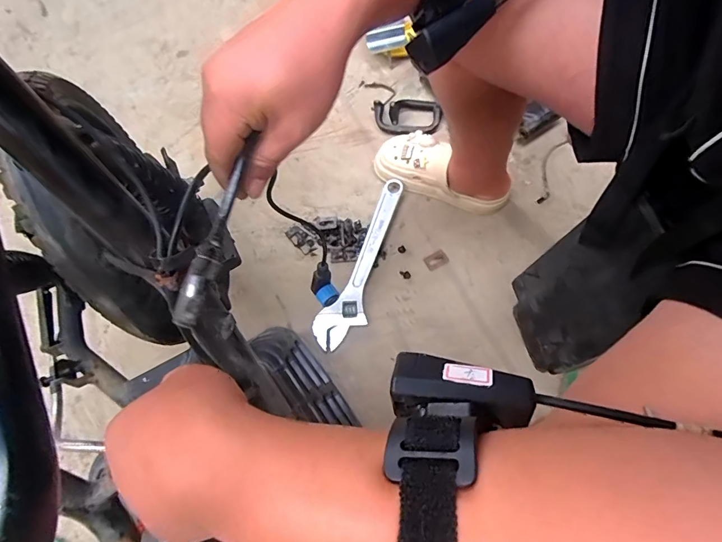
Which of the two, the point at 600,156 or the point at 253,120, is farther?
the point at 600,156

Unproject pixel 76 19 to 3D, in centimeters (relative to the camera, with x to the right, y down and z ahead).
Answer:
(-77.0, -68.1, 111.6)

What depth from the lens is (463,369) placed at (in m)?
0.212

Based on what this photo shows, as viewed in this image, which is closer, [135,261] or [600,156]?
[135,261]

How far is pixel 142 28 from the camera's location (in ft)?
3.571

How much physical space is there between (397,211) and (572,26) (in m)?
0.493

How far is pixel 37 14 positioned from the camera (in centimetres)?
111.3

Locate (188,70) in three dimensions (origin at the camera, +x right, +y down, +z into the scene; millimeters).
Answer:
(-440, -510, 1049)

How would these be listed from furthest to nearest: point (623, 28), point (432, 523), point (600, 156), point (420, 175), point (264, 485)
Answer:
point (420, 175), point (600, 156), point (623, 28), point (264, 485), point (432, 523)

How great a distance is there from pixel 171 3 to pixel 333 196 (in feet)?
2.615

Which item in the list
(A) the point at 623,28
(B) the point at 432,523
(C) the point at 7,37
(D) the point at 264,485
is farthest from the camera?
(C) the point at 7,37

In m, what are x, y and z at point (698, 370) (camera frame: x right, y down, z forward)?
(0.177, 0.052, 0.216)

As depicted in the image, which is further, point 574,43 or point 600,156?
point 600,156

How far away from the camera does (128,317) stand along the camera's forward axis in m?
0.455

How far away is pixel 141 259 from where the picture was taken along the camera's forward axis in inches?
10.74

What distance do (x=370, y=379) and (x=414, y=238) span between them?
28.0cm

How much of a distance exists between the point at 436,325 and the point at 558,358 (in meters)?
0.214

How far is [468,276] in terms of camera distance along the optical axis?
2.530ft

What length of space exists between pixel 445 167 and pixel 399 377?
0.616 meters

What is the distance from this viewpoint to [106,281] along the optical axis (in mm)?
424

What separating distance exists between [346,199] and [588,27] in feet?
1.800

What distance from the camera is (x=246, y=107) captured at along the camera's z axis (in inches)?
10.03

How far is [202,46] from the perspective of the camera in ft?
3.554
